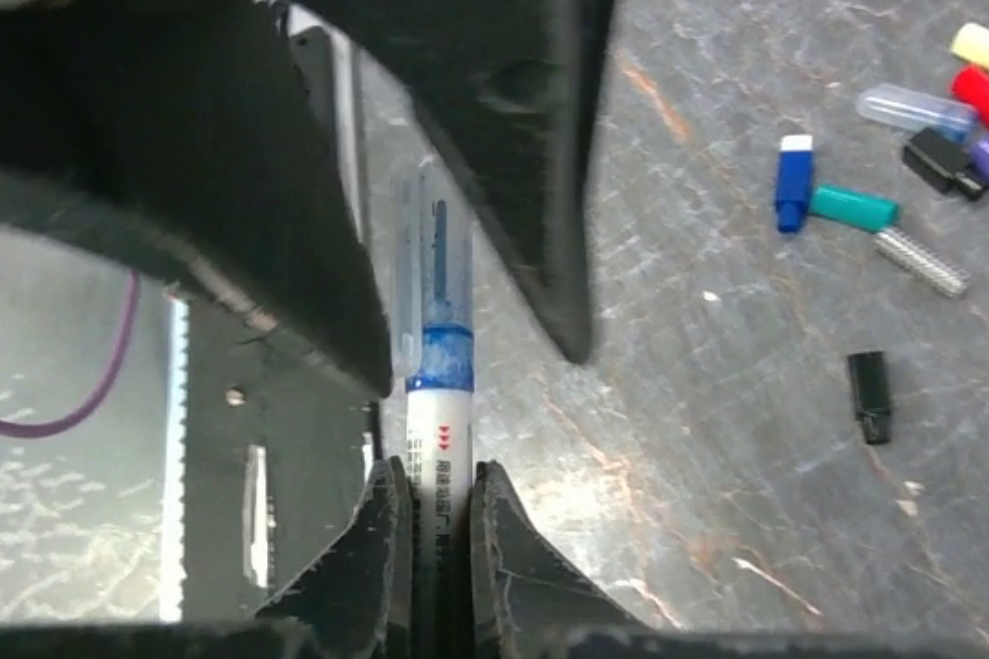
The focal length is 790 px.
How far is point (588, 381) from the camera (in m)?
0.344
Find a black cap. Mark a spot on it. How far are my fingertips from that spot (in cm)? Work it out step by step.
Where the fingertips would meet: pixel (449, 478), depth ≈ 15.0 cm
Black cap: pixel (938, 162), depth ≈ 30.1 cm
Forward = object depth - fingertip depth = 30.1 - 15.0 = 15.1 cm
Right of the fingertips ≈ 18.6 cm
Down from the fingertips ≈ -10.4 cm
Straight-line distance = sqrt(forward^2 + right^2 + down^2) = sqrt(15.1^2 + 18.6^2 + (-10.4)^2) = 26.1 cm
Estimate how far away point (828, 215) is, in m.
0.317
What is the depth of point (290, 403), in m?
0.407
